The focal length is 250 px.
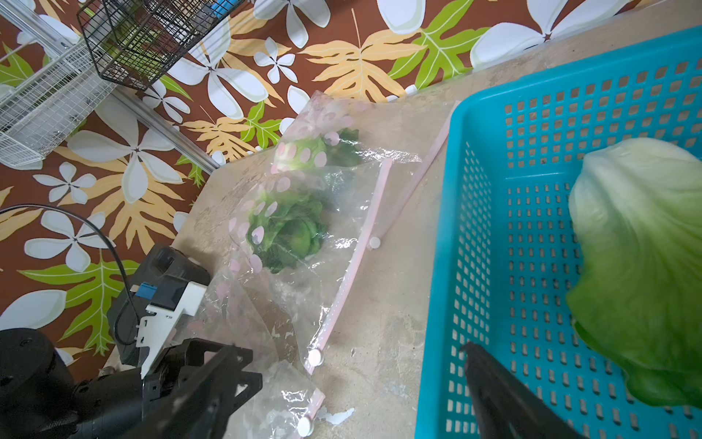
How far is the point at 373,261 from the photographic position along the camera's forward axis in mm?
356

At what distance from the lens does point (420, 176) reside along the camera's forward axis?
386mm

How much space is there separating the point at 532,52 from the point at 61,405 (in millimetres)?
696

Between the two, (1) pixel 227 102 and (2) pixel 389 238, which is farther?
(1) pixel 227 102

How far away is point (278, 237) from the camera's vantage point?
0.36 meters

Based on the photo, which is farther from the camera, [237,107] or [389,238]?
[237,107]

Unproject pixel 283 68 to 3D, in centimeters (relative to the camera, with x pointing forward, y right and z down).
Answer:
(55.6, -15.0, -31.8)

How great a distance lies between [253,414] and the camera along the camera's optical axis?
1.092 ft

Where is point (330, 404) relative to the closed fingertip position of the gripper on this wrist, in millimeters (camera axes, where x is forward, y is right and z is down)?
(194, -23, 153)

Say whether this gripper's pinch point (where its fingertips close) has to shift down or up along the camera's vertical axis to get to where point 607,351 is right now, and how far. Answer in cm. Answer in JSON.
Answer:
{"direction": "down", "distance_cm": 2.9}

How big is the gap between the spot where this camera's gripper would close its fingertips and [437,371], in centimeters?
9.9

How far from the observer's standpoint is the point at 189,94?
2.195 feet

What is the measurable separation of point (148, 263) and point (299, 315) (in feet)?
1.51

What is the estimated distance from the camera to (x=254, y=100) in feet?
2.12

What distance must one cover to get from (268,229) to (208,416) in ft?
0.94

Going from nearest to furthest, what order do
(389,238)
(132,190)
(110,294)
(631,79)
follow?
1. (631,79)
2. (389,238)
3. (110,294)
4. (132,190)

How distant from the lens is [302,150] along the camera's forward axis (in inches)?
17.22

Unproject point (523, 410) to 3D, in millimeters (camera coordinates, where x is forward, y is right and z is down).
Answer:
(64, 46, 47)

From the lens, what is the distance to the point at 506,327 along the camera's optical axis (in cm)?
23.7

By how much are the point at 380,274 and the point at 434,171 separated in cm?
17.1

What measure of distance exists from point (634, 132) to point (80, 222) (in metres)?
1.02

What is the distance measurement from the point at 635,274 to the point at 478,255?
0.10m

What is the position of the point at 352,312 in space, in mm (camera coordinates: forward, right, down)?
(332, 4, 118)

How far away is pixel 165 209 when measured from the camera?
0.78 meters

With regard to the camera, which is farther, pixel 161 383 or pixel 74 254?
pixel 74 254

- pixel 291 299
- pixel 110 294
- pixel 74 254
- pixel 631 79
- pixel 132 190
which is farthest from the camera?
pixel 132 190

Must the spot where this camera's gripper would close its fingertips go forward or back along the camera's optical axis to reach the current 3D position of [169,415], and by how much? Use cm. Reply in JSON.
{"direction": "back", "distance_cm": 3.2}
